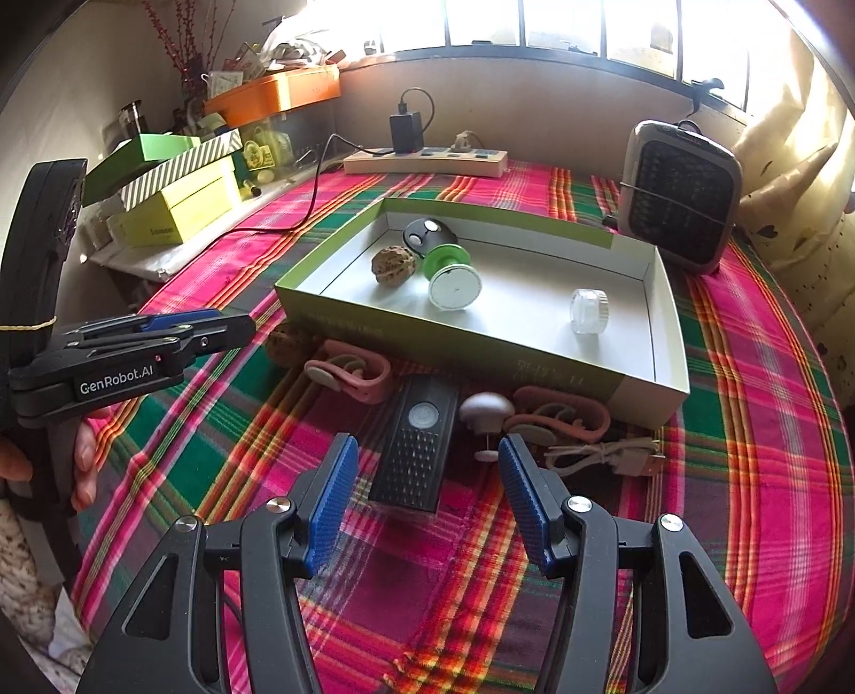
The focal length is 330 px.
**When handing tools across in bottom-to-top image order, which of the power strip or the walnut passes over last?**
The power strip

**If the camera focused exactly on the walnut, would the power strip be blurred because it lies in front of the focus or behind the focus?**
Behind the focus

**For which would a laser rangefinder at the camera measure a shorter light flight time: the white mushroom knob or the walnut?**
The white mushroom knob

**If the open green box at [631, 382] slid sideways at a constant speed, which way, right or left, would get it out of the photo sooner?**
Right

